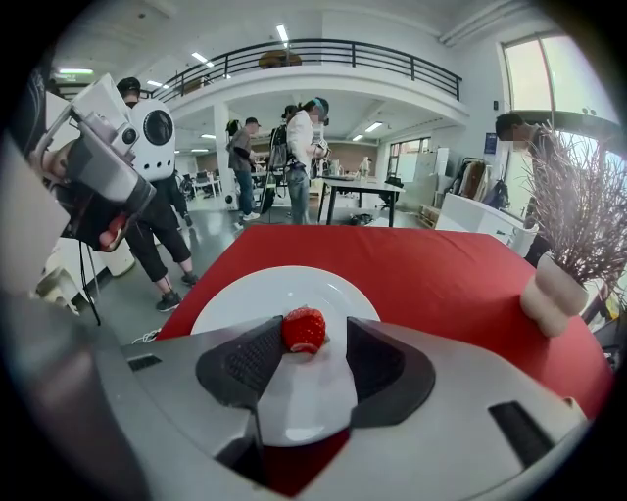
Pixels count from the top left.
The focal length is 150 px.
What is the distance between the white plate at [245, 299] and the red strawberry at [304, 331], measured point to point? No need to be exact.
Approximately 7 centimeters
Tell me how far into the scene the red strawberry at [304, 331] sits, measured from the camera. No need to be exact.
Approximately 10 centimeters
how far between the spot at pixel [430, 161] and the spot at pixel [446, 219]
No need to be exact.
Approximately 299 centimeters
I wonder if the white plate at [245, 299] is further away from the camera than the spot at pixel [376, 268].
No
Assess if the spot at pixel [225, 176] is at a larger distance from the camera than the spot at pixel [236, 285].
Yes
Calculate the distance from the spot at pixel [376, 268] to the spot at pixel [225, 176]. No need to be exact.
Approximately 370 centimeters
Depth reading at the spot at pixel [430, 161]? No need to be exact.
Approximately 298 centimeters
